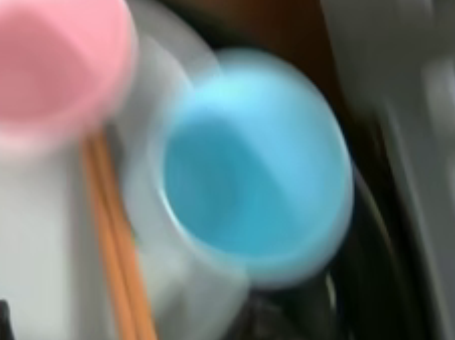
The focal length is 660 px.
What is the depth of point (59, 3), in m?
0.25
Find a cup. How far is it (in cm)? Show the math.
Position in the image: (240, 182)
Edge pixels: (214, 265), (283, 63)
Apparent span = √((283 - 214)² + (265 - 63)²) = 213 px
Real span ≈ 8.0 cm
Distance = focal length × real span / apparent span = 660 × 8.0 / 213 = 24.8 cm
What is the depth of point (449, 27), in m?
0.29
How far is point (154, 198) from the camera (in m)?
0.23
